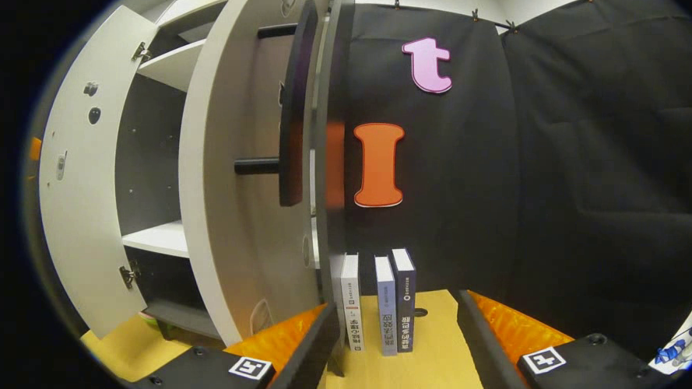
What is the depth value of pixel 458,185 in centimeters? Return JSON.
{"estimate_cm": 80.5}

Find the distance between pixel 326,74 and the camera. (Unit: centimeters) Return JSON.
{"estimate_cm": 33.0}

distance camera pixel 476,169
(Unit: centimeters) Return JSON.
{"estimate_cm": 79.6}

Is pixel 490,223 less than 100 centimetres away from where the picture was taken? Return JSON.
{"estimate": true}

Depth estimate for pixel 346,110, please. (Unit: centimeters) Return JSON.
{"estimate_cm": 80.8}

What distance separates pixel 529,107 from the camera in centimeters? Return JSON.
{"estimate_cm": 71.8}

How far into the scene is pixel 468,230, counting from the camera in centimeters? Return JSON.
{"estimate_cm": 81.4}

